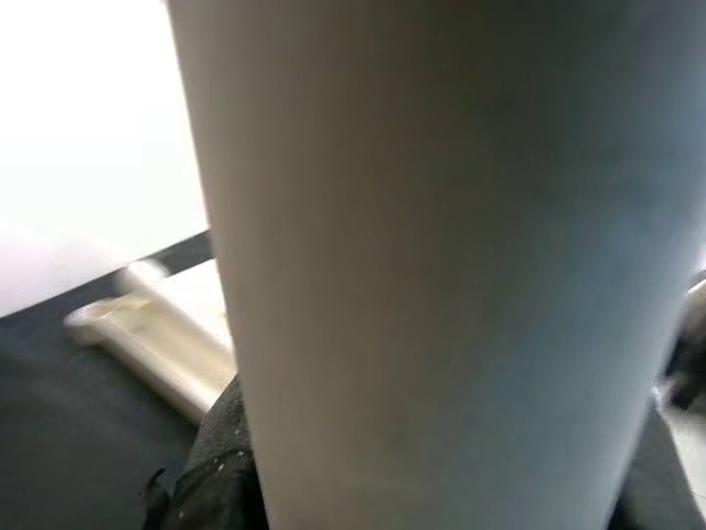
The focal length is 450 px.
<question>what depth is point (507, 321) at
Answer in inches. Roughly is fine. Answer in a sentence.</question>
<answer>It's 2 inches away.</answer>
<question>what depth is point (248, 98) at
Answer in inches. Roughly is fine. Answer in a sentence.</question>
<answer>It's 2 inches away.</answer>
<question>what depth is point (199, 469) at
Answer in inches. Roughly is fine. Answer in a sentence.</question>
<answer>It's 3 inches away.</answer>
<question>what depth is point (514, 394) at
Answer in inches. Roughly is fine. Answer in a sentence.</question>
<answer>It's 2 inches away.</answer>
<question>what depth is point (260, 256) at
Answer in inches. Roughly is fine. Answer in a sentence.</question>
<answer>It's 2 inches away.</answer>
